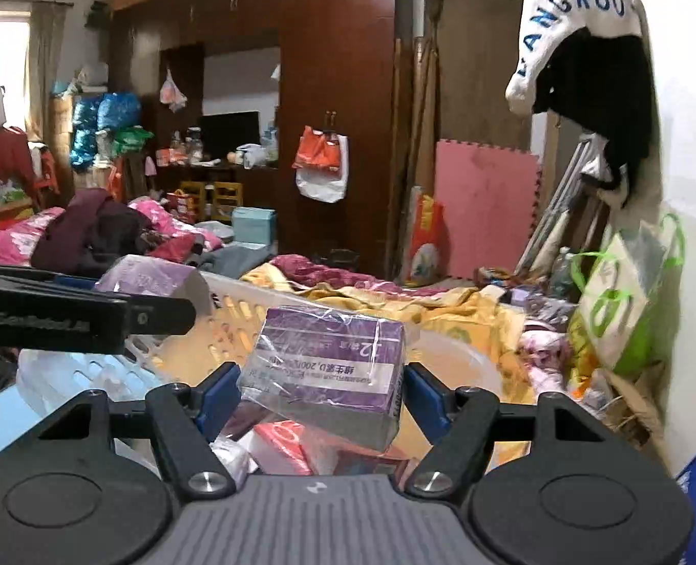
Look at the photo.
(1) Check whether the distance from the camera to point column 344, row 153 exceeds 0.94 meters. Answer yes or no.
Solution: Yes
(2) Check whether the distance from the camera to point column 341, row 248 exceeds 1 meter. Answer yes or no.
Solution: Yes
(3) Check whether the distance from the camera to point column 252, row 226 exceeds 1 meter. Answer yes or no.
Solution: Yes
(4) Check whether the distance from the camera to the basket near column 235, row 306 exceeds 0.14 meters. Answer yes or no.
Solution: Yes
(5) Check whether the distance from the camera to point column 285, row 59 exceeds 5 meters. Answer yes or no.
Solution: No
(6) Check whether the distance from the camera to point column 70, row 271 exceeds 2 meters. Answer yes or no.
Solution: No
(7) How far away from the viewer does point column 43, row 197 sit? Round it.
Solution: Roughly 2.4 meters
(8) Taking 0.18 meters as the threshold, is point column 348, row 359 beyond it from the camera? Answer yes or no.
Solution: No
